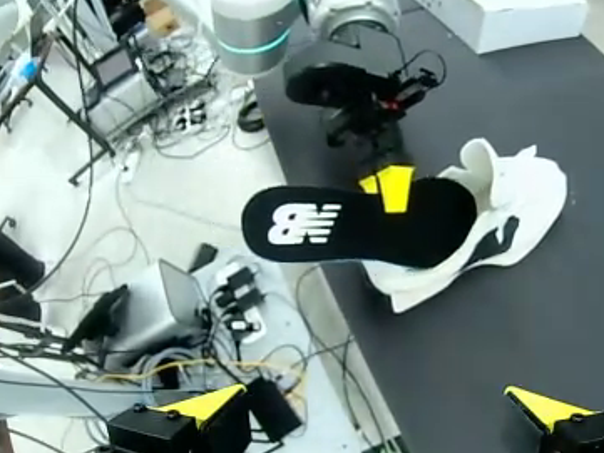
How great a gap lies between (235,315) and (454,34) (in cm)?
98.3

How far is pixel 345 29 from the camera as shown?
30.6 cm

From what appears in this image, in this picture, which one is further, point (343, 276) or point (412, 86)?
point (343, 276)

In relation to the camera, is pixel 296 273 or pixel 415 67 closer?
pixel 415 67

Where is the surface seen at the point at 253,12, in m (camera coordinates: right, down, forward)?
(-0.061, -0.220, 0.317)

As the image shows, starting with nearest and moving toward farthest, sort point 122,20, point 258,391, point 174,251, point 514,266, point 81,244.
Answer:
1. point 514,266
2. point 258,391
3. point 174,251
4. point 81,244
5. point 122,20

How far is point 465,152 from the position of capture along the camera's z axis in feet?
0.986

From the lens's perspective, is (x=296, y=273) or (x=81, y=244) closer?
(x=296, y=273)

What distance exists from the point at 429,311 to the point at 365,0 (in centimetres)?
34.8

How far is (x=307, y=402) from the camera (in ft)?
3.234

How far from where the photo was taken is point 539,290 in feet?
1.167

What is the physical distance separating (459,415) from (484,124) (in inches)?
16.27

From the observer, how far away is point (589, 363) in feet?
0.979

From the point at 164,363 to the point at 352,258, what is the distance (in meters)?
0.985

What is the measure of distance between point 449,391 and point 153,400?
85.5cm

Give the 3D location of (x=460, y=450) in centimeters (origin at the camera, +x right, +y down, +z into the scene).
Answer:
(17.0, 25.3, 31.1)

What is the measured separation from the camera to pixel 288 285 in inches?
44.91

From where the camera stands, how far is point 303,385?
3.308 ft

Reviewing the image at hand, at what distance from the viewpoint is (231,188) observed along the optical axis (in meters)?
1.521

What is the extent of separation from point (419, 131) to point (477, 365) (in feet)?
1.109

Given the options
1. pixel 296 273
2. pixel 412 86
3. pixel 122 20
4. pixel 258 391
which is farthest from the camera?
pixel 122 20

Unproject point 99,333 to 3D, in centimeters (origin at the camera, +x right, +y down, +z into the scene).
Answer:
(-67.0, 31.0, 97.3)

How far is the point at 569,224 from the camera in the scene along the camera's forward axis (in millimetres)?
375
